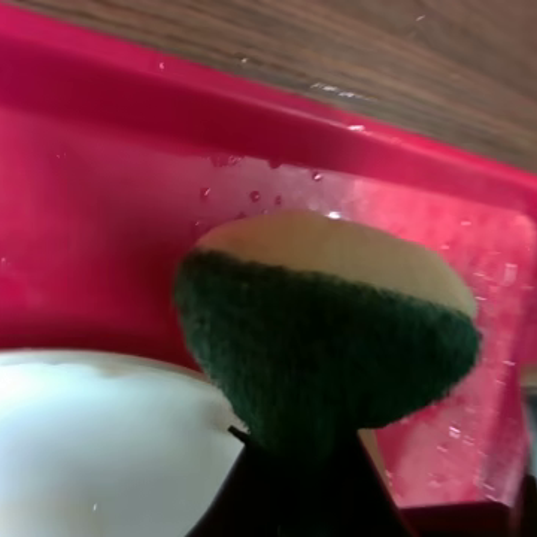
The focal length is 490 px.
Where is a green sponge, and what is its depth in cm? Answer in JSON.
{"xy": [330, 351], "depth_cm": 7.4}
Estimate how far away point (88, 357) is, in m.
0.114
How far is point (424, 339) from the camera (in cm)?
7.7
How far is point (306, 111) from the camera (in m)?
0.126
